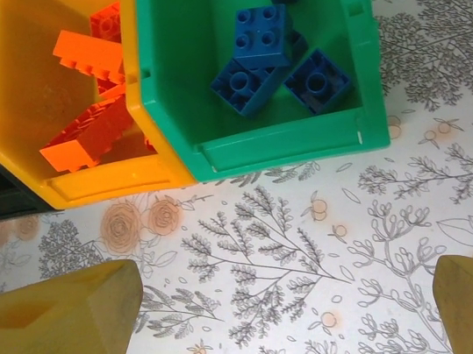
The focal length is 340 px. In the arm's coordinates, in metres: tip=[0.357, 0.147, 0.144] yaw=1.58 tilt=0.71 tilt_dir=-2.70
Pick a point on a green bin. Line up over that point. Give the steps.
Green bin: at (369, 66)
Where the gripper would land: (356, 237)
Offset right in the image ~ 0.021 m
Offset up in the image ~ 0.081 m
Image right, in the arm's axes = (cos(yaw), sin(yaw)) = (cos(1.58), sin(1.58)) = (-0.009, 1.000)
Image up, in the arm's axes = (-sin(yaw), cos(yaw)) = (-1.000, -0.009)
Move = offset right * image right + offset up * image up = 0.021 * (-0.009, 1.000) + 0.081 * (-1.000, -0.009) = (-0.081, 0.020) m
Target = tip + move = (0.357, 0.147) + (-0.081, 0.020) = (0.276, 0.167) m
Distance to move = sqrt((-0.081)**2 + 0.020**2) = 0.083 m
Already lined up (within 0.02 m)? 0.083 >= 0.02, so no
